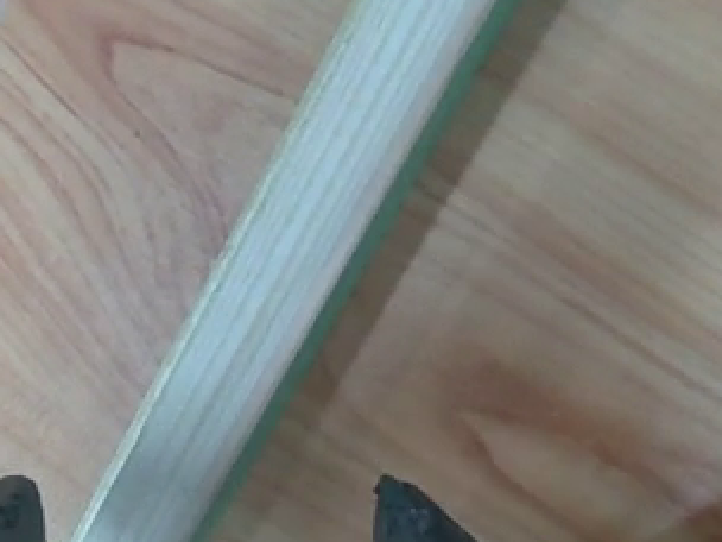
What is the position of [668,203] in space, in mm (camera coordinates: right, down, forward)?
(43, -9, 151)

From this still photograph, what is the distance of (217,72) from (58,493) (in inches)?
3.06

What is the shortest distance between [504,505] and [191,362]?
0.05 metres

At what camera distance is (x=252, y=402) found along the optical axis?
0.14m

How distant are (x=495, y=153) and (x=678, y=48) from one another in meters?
0.03

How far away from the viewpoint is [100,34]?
0.17 metres

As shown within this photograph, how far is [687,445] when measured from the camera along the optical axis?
153 mm

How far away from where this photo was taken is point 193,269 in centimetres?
16.6

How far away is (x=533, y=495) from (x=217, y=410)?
51 millimetres

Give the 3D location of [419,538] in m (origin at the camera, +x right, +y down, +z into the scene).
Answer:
(0.006, 0.031, 0.115)

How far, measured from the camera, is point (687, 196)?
15.1 cm

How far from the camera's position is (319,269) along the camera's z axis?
0.458 feet

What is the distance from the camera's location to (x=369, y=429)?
0.16 metres

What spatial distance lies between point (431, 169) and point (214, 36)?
0.04m

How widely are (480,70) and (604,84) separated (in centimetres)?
1.7

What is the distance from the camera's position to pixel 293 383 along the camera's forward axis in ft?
0.54

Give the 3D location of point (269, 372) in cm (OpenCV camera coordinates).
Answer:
(-1.3, 1.4, 14.2)

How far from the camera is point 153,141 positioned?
16.6cm
